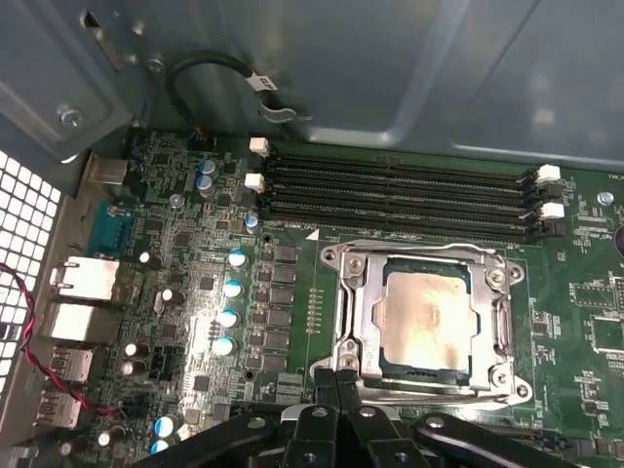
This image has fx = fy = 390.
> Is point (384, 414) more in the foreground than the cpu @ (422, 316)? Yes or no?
Yes.
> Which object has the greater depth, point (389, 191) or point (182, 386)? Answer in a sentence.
In this photo, of point (389, 191) and point (182, 386), the more distant one is point (389, 191).
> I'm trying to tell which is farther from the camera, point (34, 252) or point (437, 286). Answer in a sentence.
Between point (34, 252) and point (437, 286), the greater distance from the camera belongs to point (437, 286).
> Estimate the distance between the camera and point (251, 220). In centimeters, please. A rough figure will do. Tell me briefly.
The camera is separated from point (251, 220) by 19 cm.
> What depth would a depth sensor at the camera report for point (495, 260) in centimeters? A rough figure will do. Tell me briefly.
The scene depth at point (495, 260) is 19 cm.
